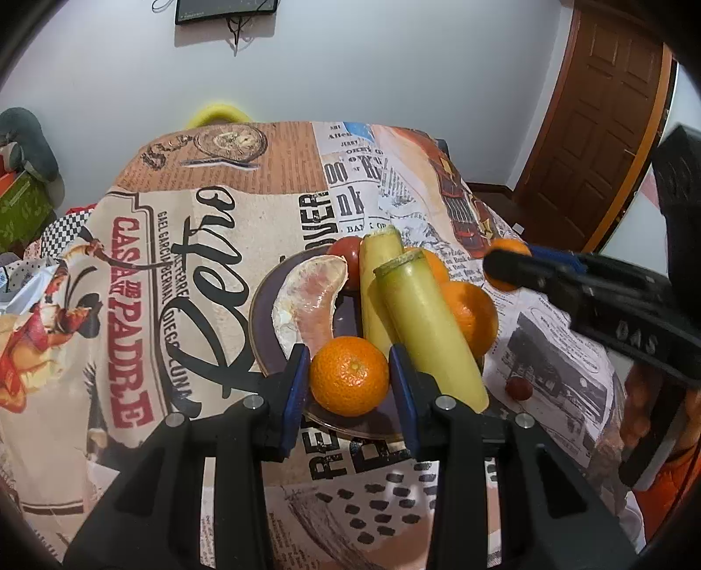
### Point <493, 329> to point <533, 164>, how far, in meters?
2.121 meters.

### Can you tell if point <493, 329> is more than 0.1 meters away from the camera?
Yes.

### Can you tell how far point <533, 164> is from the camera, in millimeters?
1573 millimeters.

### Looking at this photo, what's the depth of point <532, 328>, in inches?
9.8 inches.

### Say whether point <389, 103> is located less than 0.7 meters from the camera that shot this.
No.

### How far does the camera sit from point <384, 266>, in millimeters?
160 millimeters.

